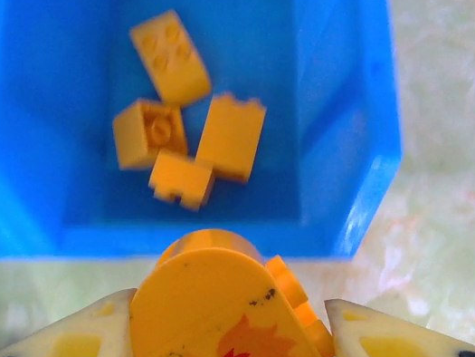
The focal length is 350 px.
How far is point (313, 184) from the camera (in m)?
0.195
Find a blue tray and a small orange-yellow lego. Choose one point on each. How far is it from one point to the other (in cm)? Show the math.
Blue tray: at (39, 63), depth ≈ 15.1 cm
Small orange-yellow lego: at (161, 41), depth ≈ 22.2 cm
Offset in the image plane ≈ 5.4 cm
Depth offset = 22.2 − 15.1 = 7.1 cm
Total distance = √(offset in the image plane² + depth offset²) = √(5.4² + 7.1²) = 8.9 cm
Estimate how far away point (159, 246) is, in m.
0.168
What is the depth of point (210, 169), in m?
0.195
